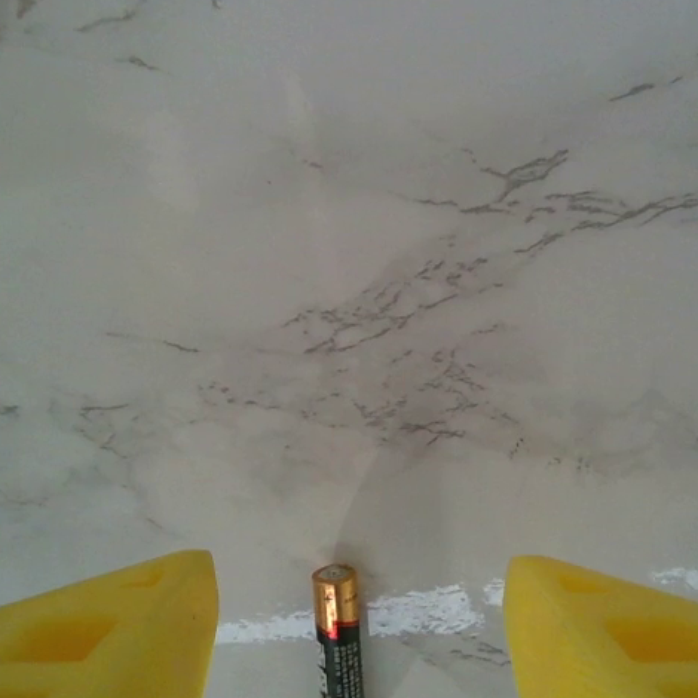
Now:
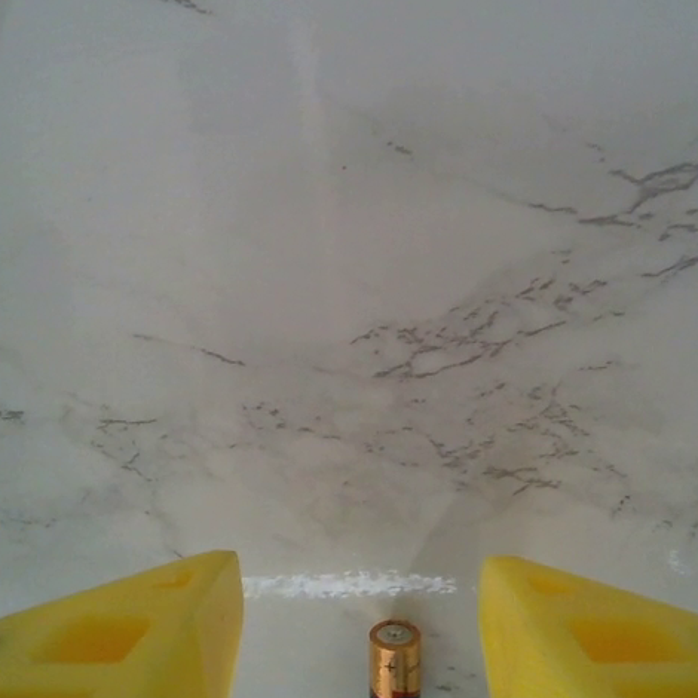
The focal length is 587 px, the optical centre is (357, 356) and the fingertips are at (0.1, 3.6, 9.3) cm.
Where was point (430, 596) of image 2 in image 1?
[362, 540]
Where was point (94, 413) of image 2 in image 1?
[76, 403]
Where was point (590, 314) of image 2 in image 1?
[476, 286]
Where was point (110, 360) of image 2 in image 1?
[88, 356]
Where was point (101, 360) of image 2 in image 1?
[81, 356]
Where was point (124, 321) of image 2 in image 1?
[98, 322]
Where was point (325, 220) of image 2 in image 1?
[257, 226]
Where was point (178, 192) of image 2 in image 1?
[139, 212]
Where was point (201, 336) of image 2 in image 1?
[162, 330]
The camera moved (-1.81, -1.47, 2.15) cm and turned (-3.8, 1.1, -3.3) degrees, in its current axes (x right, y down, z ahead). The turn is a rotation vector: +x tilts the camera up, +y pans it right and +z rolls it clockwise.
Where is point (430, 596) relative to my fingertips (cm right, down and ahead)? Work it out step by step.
Same point in image 1: (362, 540)
Lens distortion: small
Corrected for the turn = (362, 540) rotated by (3.8, -1.1, 3.3) degrees = (341, 498)
Parallax in y = 498 − 596 = -98 px
Pixels from centre = 498 − 356 = 142 px
Depth = (focal length × move down − pixels from centre × move ahead) ÷ parallax = (587 × (-1.47) − 142 × 2.15) ÷ (-98) = (-862.89 − 305.3) ÷ (-98) = -1168.19 ÷ (-98) = 11.9 cm
Right of the camera = (x − centre x) × depth ÷ focal length = (430 − 357) × 11.9 ÷ 587 = 1.5 cm
Down from the camera = (y − centre y) × depth ÷ focal length = (596 − 356) × 11.9 ÷ 587 = 4.9 cm
From the fingertips = (right, down, depth) − fingertips = (1.5, 4.9, 11.9) − (0.1, 3.6, 9.3) = (1.4, 1.3, 2.6) cm
Is that point where the fingertips would close? no
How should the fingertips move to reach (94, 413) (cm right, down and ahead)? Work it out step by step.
Same point in image 1: (76, 403)
Lens distortion: small
Corrected for the turn = (76, 403) rotated by (3.8, -1.1, 3.3) degrees = (62, 348)
Parallax in y = 348 − 413 = -65 px
Pixels from centre = 348 − 356 = -8 px
Depth = (focal length × move down − pixels from centre × move ahead) ÷ parallax = (587 × (-1.47) − (-8) × 2.15) ÷ (-65) = (-862.89 − (-17.2)) ÷ (-65) = -845.69 ÷ (-65) = 13.0 cm
Right of the camera = (x − centre x) × depth ÷ focal length = (94 − 357) × 13.0 ÷ 587 = -5.8 cm
Down from the camera = (y − centre y) × depth ÷ focal length = (413 − 356) × 13.0 ÷ 587 = 1.3 cm
From the fingertips = (right, down, depth) − fingertips = (-5.8, 1.3, 13.0) − (0.1, 3.6, 9.3) = (-5.9, -2.3, 3.7) cm
Is that point where the fingertips would close? no
